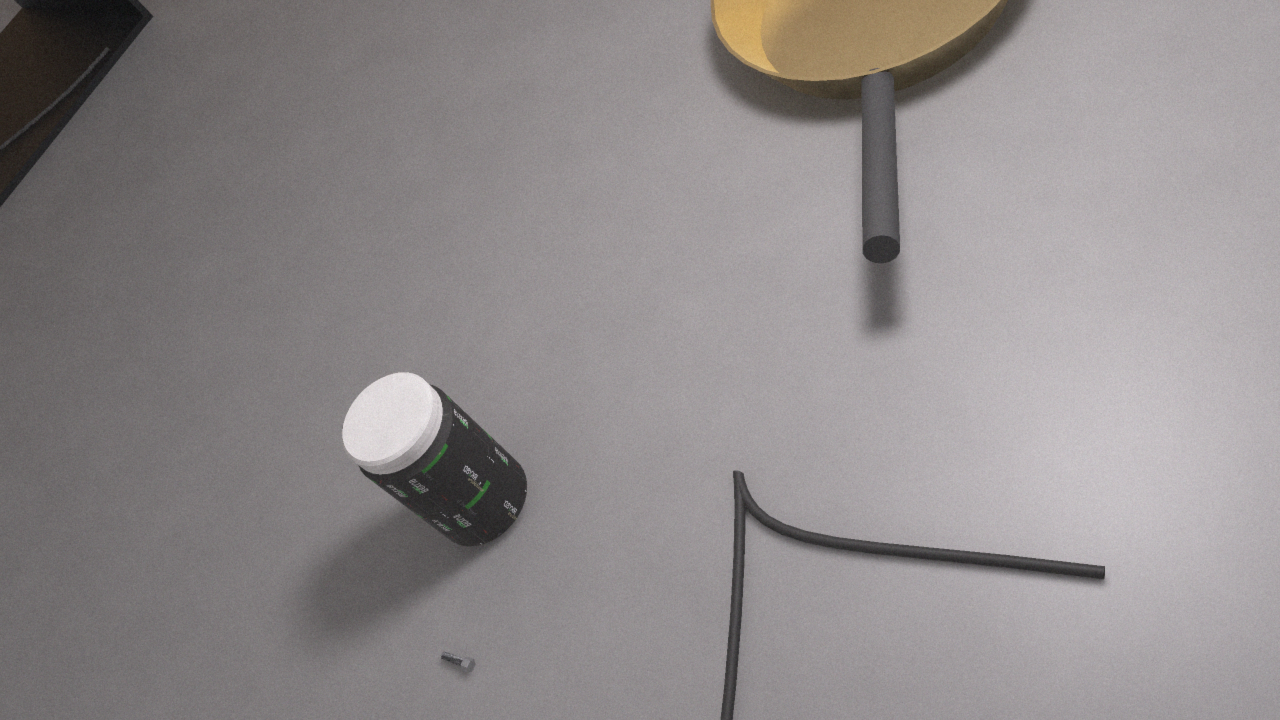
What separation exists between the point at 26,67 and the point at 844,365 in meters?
1.16

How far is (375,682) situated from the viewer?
2.348ft

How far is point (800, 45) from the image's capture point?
33.91 inches

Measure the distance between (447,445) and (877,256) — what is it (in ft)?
0.90

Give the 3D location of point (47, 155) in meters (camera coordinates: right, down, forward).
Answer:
(-0.660, -0.228, 1.254)

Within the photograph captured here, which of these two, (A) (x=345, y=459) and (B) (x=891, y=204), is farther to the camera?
(A) (x=345, y=459)

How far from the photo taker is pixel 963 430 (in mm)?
646

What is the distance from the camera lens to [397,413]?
66.0 centimetres

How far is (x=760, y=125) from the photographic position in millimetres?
839

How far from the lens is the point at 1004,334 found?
0.67 meters

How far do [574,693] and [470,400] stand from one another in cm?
24.0

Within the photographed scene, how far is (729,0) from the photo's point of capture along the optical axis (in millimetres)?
877

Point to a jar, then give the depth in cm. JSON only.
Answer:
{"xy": [434, 459], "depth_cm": 65.7}

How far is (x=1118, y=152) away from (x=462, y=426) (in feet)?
1.44

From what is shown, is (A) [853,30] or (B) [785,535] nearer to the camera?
(B) [785,535]

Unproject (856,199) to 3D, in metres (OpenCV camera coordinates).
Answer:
(0.147, -0.109, 0.766)

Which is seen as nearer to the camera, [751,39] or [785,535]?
[785,535]

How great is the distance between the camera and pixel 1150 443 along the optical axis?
23.63 inches
